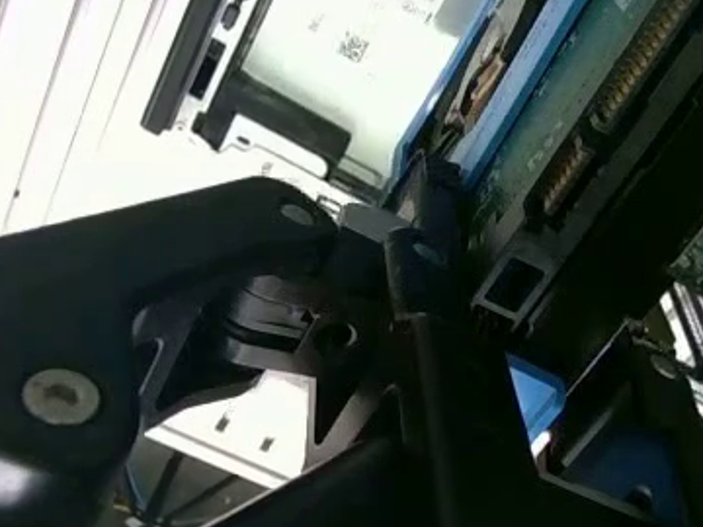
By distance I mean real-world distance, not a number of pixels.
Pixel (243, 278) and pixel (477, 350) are 3.1 cm apart.
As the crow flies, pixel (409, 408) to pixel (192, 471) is 174.5 cm.
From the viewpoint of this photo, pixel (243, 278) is 10.2 cm away.
